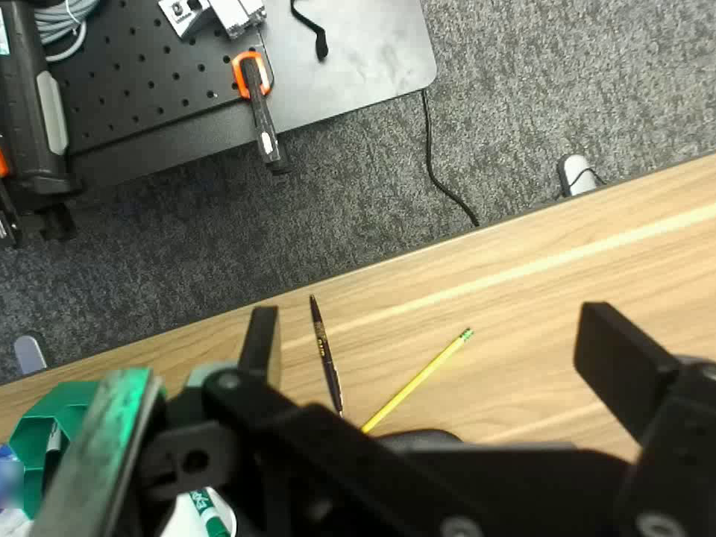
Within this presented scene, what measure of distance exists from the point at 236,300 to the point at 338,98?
90.8 centimetres

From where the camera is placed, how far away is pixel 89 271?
4.329 feet

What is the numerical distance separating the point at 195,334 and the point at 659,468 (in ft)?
1.763

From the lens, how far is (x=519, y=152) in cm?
134.1

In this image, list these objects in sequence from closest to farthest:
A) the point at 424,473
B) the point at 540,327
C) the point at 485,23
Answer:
1. the point at 424,473
2. the point at 540,327
3. the point at 485,23

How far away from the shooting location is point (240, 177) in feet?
4.302

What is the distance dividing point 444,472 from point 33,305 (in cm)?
148.0

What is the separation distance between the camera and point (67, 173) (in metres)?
0.539

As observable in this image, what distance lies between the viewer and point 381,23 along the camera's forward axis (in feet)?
1.739

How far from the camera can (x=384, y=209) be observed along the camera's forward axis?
4.407ft

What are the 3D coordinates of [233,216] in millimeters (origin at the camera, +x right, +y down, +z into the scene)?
(-306, -127, 1326)

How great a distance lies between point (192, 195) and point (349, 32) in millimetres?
876

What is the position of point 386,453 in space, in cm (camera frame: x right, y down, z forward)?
(0.4, 2.9, 8.7)

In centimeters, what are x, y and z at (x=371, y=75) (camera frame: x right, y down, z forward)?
(1.2, -18.9, 53.8)

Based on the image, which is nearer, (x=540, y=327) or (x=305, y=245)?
(x=540, y=327)

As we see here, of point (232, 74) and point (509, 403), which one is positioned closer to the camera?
point (232, 74)

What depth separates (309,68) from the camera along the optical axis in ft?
1.746

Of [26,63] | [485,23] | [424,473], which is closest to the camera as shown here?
[424,473]

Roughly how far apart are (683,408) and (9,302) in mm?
1521

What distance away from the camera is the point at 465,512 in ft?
0.236

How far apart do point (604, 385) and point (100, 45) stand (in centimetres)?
53.4

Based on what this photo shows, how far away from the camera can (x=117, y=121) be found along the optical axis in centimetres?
52.4

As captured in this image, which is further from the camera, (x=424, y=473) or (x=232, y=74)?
(x=232, y=74)
